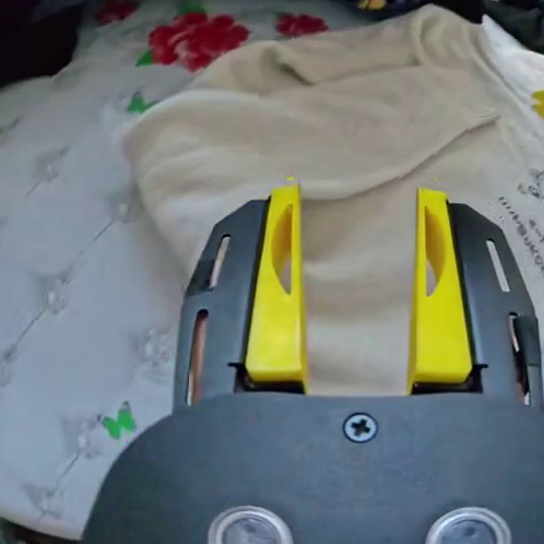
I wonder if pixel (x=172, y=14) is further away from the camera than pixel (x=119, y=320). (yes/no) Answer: yes
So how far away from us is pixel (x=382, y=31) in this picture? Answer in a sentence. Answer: The z-distance from the camera to pixel (x=382, y=31) is 35.5cm.
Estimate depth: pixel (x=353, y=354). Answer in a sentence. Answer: Measured from the camera, pixel (x=353, y=354) is 29.4cm away.
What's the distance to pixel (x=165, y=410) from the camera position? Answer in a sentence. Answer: From the viewpoint of this photo, pixel (x=165, y=410) is 29.9cm away.
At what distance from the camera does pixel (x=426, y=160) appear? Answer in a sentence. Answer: Pixel (x=426, y=160) has a depth from the camera of 33.0cm.
